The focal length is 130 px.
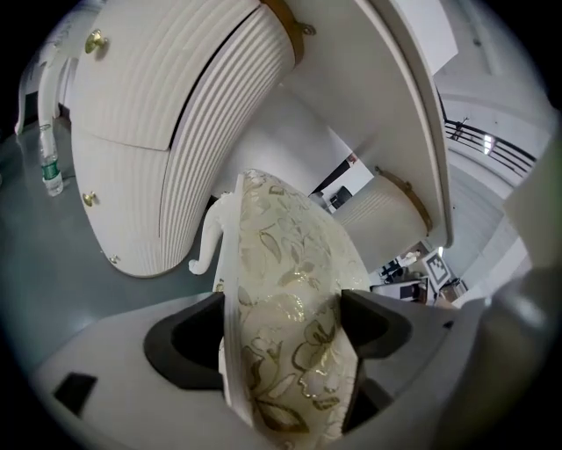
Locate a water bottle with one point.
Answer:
[50, 163]

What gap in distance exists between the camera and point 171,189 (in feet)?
0.568

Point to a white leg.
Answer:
(211, 242)

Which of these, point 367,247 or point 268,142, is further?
point 268,142

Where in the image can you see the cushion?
(286,325)

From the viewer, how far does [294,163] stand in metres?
0.590

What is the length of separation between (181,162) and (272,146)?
0.473 metres

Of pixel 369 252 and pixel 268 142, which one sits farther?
pixel 268 142

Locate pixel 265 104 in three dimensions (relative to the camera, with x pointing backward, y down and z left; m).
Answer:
(-0.414, -0.480, 0.065)

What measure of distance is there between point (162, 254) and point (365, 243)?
1.976 feet

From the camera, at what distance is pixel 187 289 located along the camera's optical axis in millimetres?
414

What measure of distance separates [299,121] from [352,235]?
19.39 inches

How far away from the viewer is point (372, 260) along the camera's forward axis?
1.277 feet

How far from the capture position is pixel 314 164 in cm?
59.7

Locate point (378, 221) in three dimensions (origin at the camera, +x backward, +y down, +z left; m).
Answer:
(-0.342, -0.013, -0.287)

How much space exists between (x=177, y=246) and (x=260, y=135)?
1.721 ft

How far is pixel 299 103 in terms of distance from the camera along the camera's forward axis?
41.5 cm

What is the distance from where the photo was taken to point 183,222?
277 mm

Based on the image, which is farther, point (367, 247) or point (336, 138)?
point (336, 138)

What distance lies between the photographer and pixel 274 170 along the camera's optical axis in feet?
2.012
